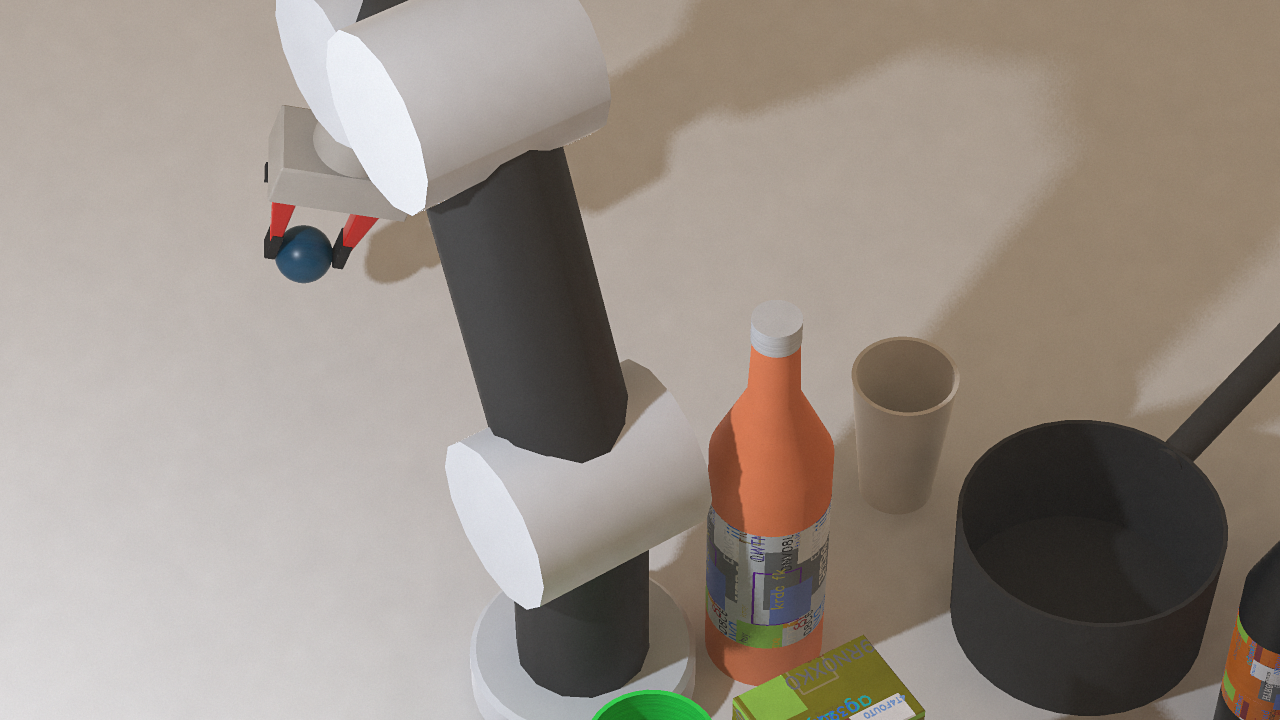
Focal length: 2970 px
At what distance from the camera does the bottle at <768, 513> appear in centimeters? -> ~178 cm
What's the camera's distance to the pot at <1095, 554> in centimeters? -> ~197 cm
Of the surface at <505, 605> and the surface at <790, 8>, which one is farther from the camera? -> the surface at <790, 8>
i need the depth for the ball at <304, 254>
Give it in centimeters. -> ~202 cm
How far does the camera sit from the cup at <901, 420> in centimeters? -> ~192 cm
